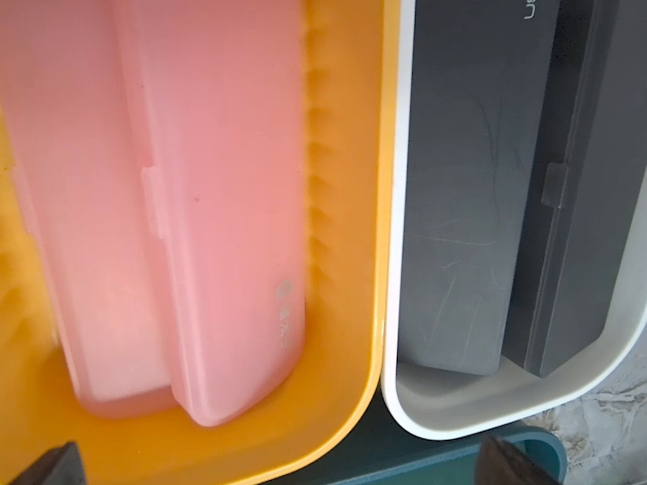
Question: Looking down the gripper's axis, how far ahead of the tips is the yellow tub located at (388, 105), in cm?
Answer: Around 8.1 centimeters to go.

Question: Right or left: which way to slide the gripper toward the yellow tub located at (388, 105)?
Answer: Looks like right.

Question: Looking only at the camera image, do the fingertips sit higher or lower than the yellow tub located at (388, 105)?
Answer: The fingertips are lower in the camera image.

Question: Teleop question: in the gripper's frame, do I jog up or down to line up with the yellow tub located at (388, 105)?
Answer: Go up.

